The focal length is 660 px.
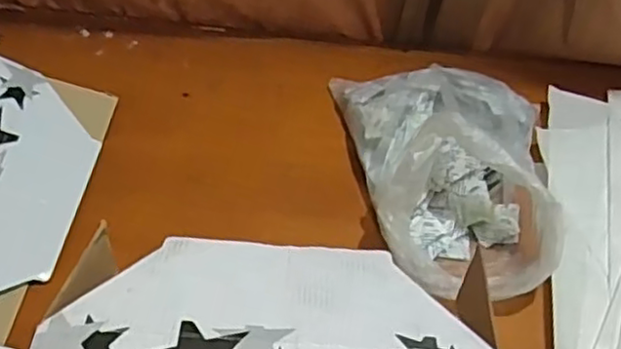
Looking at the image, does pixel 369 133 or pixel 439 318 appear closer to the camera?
pixel 439 318

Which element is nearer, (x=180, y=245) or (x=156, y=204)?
(x=180, y=245)

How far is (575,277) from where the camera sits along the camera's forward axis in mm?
588

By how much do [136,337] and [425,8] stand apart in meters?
0.517

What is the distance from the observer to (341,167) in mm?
673

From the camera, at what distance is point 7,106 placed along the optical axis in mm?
631

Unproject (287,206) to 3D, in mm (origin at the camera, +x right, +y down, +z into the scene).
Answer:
(-23, 31, 653)

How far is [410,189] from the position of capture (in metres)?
0.583

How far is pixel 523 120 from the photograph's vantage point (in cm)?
66.2

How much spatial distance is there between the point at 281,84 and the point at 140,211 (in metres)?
0.219

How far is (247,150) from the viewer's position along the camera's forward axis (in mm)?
679

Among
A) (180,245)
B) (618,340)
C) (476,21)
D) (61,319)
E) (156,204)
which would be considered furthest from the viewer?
(476,21)

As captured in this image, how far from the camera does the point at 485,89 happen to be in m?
0.664

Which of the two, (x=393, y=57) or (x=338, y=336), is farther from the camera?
(x=393, y=57)

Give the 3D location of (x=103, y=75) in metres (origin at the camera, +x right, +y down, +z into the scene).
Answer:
(-0.223, -0.107, 0.712)

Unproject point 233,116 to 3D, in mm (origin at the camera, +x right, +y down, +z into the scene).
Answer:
(-81, -61, 698)

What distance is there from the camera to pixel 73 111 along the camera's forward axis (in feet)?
2.166

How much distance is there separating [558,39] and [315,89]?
284 mm

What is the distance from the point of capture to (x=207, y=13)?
79.0 centimetres

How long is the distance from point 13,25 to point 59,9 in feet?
0.193

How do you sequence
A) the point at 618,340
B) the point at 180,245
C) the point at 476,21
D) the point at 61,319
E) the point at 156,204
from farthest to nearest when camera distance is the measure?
the point at 476,21, the point at 156,204, the point at 618,340, the point at 180,245, the point at 61,319

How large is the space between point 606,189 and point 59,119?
0.543 metres

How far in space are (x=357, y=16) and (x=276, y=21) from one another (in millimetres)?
96
